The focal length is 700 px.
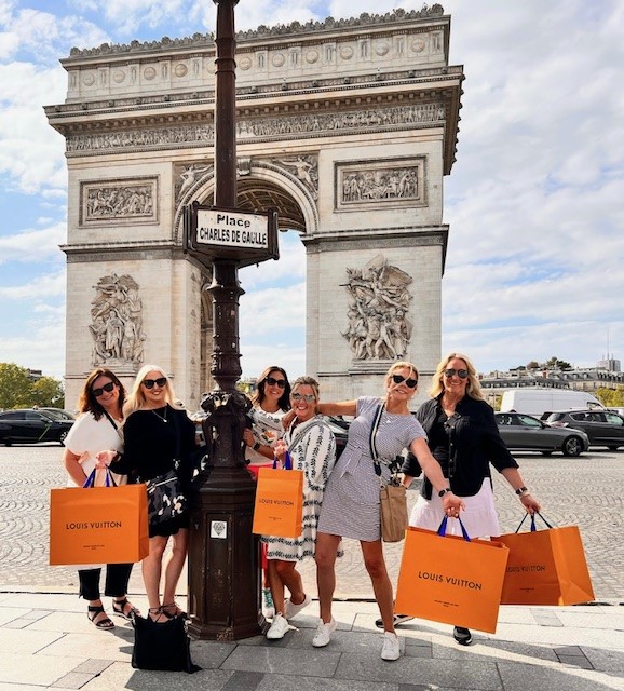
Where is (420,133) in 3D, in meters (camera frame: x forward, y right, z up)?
(22.17, 3.44, 6.73)

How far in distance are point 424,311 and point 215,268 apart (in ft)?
57.8

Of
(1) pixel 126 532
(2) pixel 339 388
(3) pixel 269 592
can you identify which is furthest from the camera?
(2) pixel 339 388

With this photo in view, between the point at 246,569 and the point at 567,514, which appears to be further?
the point at 567,514

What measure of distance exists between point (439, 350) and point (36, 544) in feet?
52.6

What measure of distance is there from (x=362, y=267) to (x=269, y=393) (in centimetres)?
1776

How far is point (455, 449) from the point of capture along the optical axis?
4.21 meters

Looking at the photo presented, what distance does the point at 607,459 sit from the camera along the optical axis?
18156 millimetres

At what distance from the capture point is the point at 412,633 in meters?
4.35

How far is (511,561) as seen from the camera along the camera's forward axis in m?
3.97

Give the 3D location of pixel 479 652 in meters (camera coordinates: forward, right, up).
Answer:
(4.00, 0.96, -1.76)

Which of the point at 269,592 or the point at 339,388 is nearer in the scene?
the point at 269,592

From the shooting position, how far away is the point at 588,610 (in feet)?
15.9

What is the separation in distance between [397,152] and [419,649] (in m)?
20.0

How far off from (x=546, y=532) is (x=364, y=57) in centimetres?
2138

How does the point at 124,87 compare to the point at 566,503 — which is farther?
the point at 124,87

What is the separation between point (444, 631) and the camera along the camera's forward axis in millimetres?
4391

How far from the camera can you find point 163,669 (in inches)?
145

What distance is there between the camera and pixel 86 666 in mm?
3760

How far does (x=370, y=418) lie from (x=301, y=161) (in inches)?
798

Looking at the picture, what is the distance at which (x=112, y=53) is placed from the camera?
961 inches

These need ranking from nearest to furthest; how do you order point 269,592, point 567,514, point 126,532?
1. point 126,532
2. point 269,592
3. point 567,514

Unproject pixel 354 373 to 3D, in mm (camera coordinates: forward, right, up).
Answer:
(21609, 1319, -851)
